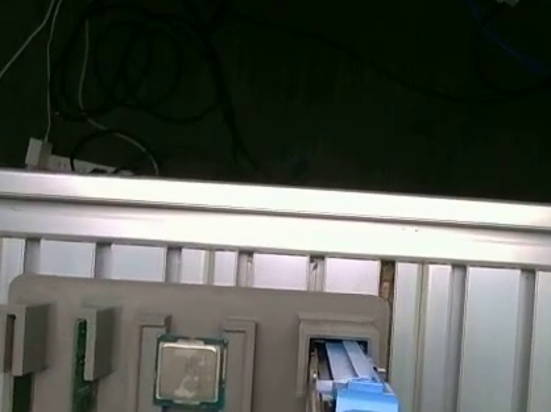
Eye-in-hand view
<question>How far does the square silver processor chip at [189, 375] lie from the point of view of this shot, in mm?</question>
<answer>The camera is 270 millimeters from the square silver processor chip at [189, 375].</answer>
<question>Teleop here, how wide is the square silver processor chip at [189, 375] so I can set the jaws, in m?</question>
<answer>About 0.03 meters across.</answer>
